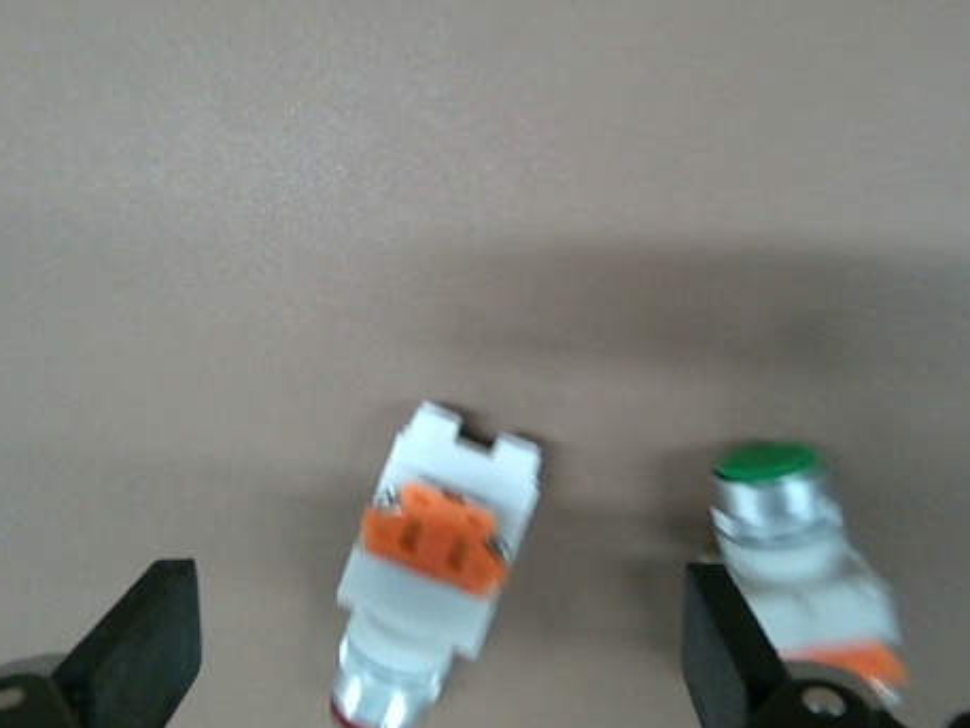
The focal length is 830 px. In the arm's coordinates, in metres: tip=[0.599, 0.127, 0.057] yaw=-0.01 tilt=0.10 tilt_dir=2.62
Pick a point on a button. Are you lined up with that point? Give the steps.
Button: at (423, 557)
Going straight down, the gripper lands at: (462, 548)
Gap right in the picture ≈ -0.010 m
Gap up in the picture ≈ -0.002 m
Picture right, in the arm's axes = (cos(yaw), sin(yaw)) = (cos(-0.01), sin(-0.01)) = (1.000, -0.010)
Picture up, in the arm's axes = (-sin(yaw), cos(yaw)) = (0.010, 1.000)
Move = gap right × picture right + gap up × picture up = -0.010 × (1.000, -0.010) + (-0.002) × (0.010, 1.000) = (-0.010, -0.002) m
Goal = tip + move = (0.599, 0.127) + (-0.010, -0.002) = (0.589, 0.125) m
Length of the move = √((-0.010)² + (-0.002)²) = 0.010 m
Lined up (within 0.02 m)? 0.010 < 0.02, so yes
